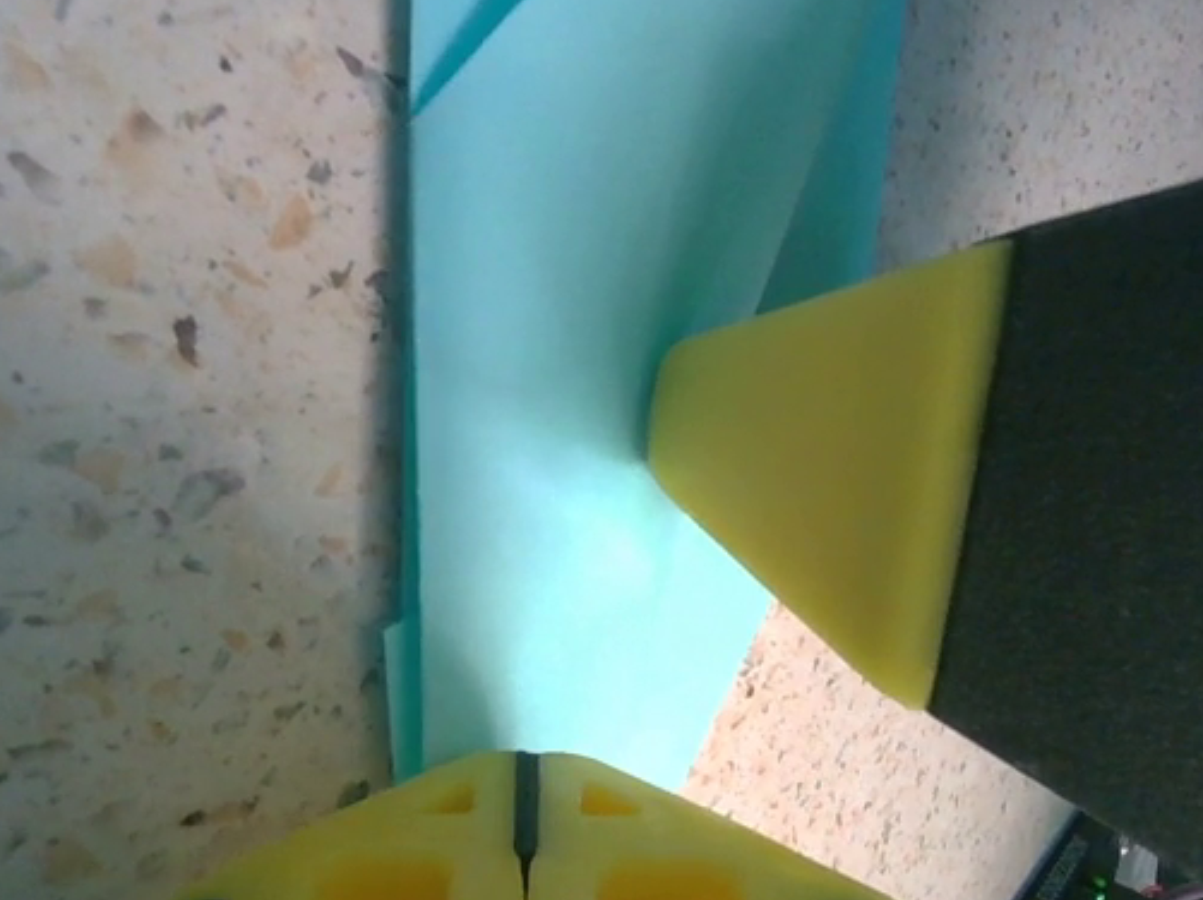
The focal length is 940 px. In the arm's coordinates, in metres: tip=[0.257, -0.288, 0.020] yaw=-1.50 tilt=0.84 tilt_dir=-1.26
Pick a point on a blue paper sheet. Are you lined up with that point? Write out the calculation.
Blue paper sheet: pixel (651, 66)
Going straight down, the gripper lands at: (468, 766)
Error right in the picture ≈ 0.027 m
Error up in the picture ≈ 0.070 m
Picture right, in the arm's axes = (cos(yaw), sin(yaw)) = (cos(-1.50), sin(-1.50)) = (0.071, -0.997)
Picture up, in the arm's axes = (-sin(yaw), cos(yaw)) = (0.997, 0.071)
Move = error right × picture right + error up × picture up = 0.027 × (0.071, -0.997) + 0.070 × (0.997, 0.071) = (0.072, -0.022) m
New position = tip + move = (0.257, -0.288) + (0.072, -0.022) = (0.329, -0.310) m
Distance to move = √(0.072² + (-0.022)²) = 0.075 m
Lined up (within 0.02 m)? 0.075 ≥ 0.02, so no
